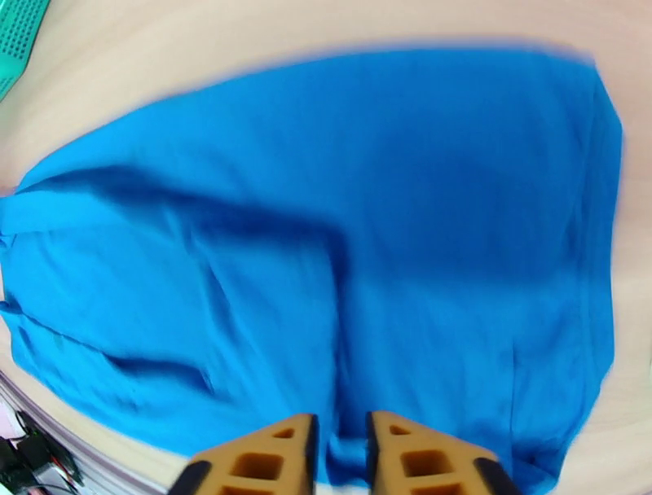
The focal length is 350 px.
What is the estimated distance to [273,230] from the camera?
0.17m

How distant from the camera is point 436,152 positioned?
15.2cm

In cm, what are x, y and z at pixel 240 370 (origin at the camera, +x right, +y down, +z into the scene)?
(-5.6, 6.7, 18.9)

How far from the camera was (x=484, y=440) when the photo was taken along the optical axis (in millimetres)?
162

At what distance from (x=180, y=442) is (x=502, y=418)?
0.23 metres

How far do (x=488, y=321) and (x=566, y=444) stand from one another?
0.11 metres

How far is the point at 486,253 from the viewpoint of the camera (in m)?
0.15

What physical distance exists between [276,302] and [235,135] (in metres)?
0.09

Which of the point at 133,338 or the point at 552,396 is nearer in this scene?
the point at 552,396

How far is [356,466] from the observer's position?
0.18 meters

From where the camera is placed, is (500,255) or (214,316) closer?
(500,255)

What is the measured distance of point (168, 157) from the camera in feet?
0.60

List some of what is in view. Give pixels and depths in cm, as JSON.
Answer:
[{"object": "shirt", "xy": [366, 244], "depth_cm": 16.4}]

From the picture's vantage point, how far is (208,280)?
18.6cm

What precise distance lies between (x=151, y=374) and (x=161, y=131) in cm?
16.5

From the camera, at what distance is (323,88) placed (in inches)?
6.27

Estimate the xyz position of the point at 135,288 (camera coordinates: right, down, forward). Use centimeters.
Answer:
(-13.6, 2.2, 20.2)

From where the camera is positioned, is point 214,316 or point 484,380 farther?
point 214,316
